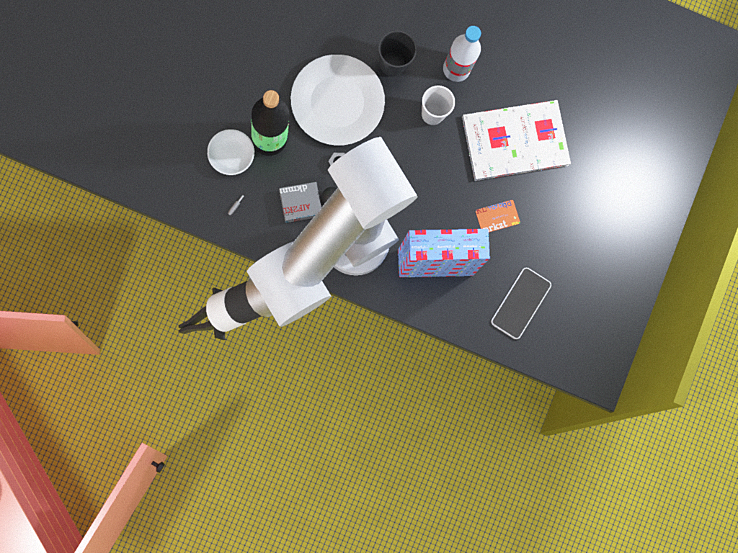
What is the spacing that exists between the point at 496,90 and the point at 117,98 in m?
0.817

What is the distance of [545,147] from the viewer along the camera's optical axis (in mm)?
2952

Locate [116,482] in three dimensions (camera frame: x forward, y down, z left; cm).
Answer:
(350.6, 52.7, 64.7)

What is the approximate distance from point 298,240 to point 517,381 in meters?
1.378

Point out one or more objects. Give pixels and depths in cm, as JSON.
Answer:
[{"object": "bottle", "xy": [269, 124], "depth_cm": 271.3}, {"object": "cup", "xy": [437, 104], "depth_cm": 296.0}]

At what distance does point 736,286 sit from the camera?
12.228 ft

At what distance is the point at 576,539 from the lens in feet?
11.746

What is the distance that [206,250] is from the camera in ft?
11.881

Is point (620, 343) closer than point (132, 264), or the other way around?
point (620, 343)

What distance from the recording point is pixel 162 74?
2927 mm

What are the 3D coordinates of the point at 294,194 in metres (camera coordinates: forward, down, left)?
(2.882, -0.174, 0.157)

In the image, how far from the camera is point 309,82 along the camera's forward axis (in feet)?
9.648

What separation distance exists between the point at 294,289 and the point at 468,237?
0.444 metres

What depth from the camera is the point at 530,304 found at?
9.529 ft

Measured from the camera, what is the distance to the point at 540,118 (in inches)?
116.60

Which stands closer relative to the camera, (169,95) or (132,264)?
(169,95)

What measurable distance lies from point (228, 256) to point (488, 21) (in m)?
1.021
